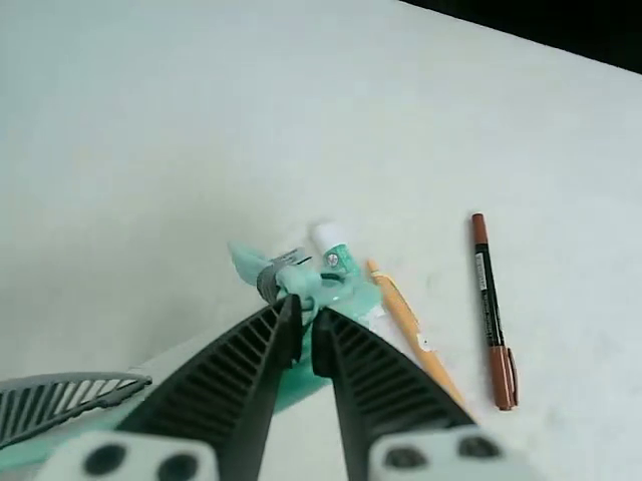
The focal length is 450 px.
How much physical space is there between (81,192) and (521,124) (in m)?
0.383

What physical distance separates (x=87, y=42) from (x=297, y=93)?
0.227 metres

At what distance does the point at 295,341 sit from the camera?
5.18 inches

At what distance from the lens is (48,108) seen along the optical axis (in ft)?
1.407

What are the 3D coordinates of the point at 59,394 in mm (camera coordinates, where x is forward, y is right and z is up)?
(157, -94, -53)

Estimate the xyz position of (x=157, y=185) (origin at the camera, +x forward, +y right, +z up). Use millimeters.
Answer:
(391, -150, 47)

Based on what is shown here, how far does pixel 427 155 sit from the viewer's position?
0.385 meters

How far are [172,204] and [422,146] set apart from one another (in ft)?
0.720

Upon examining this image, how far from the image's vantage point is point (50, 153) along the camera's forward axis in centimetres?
41.0

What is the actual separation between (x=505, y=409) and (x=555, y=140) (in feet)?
0.736

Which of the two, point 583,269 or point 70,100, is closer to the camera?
point 583,269

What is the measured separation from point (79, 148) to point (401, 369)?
40.8 cm

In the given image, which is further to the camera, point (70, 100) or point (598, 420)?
point (70, 100)

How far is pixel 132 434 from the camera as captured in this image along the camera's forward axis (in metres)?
0.077

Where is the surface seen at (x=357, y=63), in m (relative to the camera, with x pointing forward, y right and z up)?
(0.426, 0.024, 0.167)

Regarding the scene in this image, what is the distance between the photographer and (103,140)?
0.412 metres

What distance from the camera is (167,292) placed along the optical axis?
354 millimetres

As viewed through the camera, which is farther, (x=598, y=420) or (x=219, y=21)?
(x=219, y=21)

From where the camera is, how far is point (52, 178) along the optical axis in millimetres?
399

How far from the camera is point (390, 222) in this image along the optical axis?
365mm

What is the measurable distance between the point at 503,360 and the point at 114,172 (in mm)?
350
